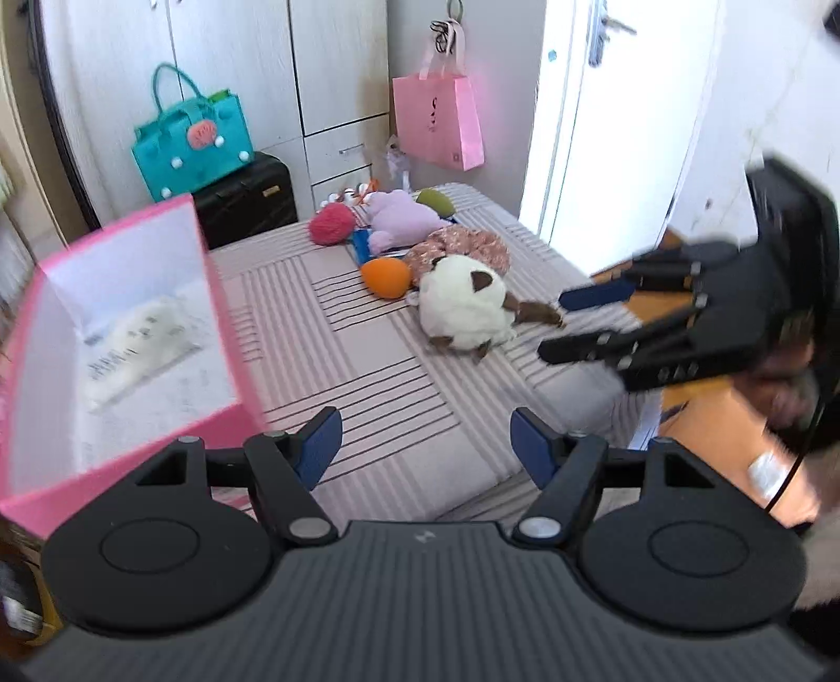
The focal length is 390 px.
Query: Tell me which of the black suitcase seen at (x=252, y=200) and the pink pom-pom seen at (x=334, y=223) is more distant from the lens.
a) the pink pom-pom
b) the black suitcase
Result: b
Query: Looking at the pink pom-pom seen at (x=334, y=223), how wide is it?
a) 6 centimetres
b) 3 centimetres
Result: a
